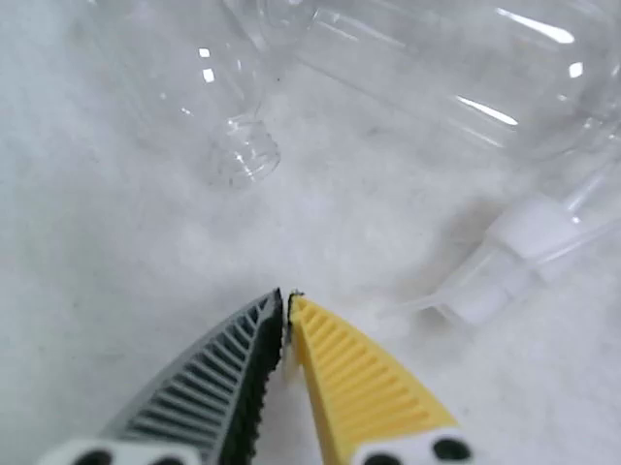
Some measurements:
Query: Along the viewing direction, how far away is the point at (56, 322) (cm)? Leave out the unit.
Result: 15.4
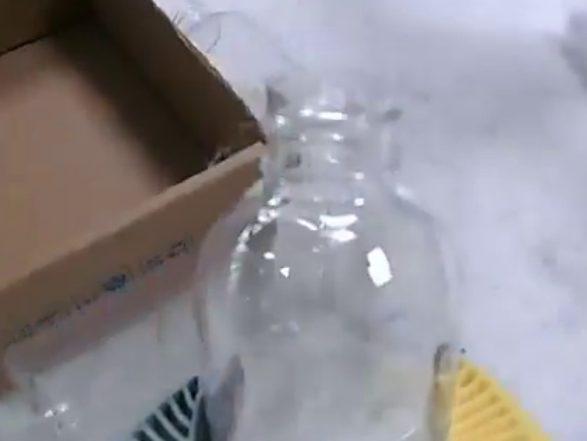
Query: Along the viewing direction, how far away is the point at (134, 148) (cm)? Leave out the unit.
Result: 25.4
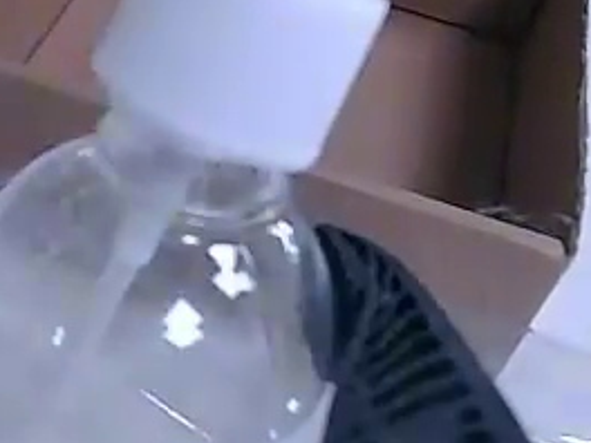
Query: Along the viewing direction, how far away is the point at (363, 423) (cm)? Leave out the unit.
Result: 9.7
